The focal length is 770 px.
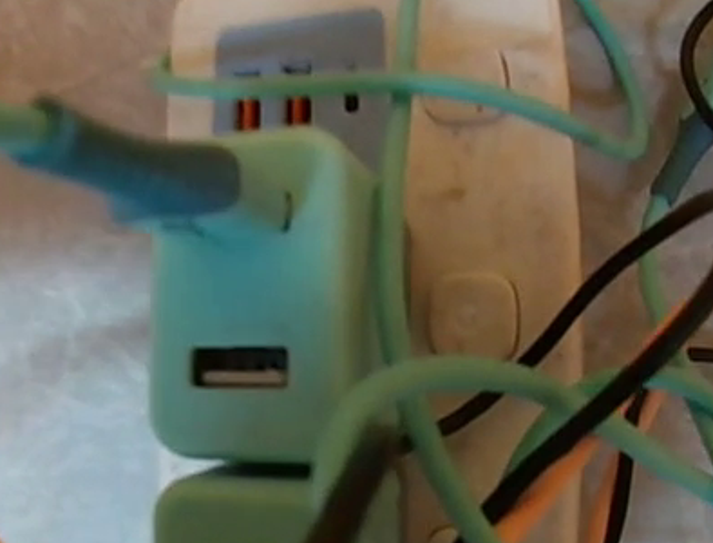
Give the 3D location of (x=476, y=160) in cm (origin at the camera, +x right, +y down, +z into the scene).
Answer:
(2.1, -1.9, 13.0)

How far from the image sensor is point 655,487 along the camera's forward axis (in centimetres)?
14.1

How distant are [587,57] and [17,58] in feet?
0.498

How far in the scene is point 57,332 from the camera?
0.181 meters

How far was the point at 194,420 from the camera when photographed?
8.9 centimetres

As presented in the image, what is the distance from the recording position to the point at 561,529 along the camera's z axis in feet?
0.390

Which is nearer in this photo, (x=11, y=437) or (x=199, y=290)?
(x=199, y=290)

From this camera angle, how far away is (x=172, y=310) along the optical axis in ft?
0.299

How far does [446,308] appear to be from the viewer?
0.127 meters

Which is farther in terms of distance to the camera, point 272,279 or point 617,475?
point 617,475

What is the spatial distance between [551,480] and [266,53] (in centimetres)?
9.4

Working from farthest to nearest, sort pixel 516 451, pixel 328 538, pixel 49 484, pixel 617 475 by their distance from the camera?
1. pixel 49 484
2. pixel 617 475
3. pixel 516 451
4. pixel 328 538

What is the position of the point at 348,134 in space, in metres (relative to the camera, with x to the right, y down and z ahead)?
(-0.001, -0.024, 0.135)

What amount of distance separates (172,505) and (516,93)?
0.087m

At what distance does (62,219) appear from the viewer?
0.185 meters

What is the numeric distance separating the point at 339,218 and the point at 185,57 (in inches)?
3.00

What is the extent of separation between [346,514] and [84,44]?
16.4 centimetres

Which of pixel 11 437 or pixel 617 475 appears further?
pixel 11 437

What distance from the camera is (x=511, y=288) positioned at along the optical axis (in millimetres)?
124

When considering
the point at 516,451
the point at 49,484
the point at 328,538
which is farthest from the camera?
the point at 49,484

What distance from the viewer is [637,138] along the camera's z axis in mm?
149

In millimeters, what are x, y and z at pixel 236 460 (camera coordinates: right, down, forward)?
(-14, 22, 89)

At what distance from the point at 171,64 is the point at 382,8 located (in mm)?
45
